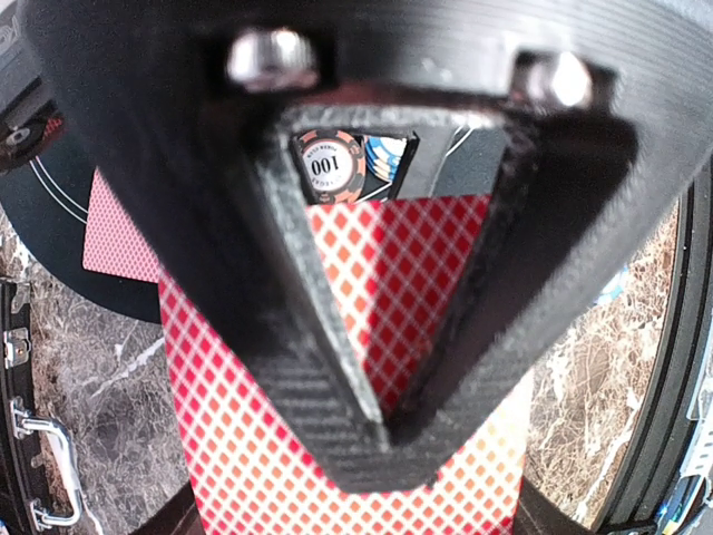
1. Is pixel (101, 292) farther from the camera than pixel (218, 227), or is it the other way around?
Pixel (101, 292) is deeper.
2. So which is further, pixel (13, 242) or pixel (264, 492)?
Pixel (13, 242) is the more distant one.
3. Please report the distance between the lens and pixel (86, 503). [cm] A rough figure will do.
About 22 cm.
